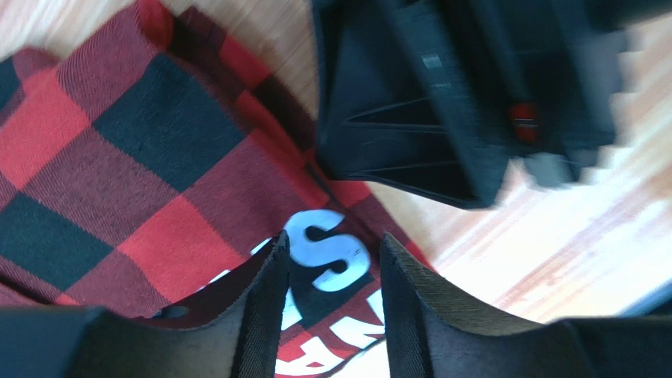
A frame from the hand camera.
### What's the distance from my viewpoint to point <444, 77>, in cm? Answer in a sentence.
It's 7.6 cm away.

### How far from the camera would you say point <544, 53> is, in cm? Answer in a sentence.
The camera is 6.3 cm from point <544, 53>.

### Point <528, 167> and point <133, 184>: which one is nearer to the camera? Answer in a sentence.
Point <528, 167> is the nearer one.

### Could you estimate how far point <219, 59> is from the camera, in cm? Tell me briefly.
Close to 15.1 cm.

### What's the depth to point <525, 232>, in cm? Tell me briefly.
Estimated at 21.2 cm.

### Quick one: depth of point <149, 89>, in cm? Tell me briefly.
About 12.9 cm from the camera.

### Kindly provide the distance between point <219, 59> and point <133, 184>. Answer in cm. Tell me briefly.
Best guess: 5.9 cm.

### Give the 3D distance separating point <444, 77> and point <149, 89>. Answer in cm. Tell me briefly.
About 10.2 cm.

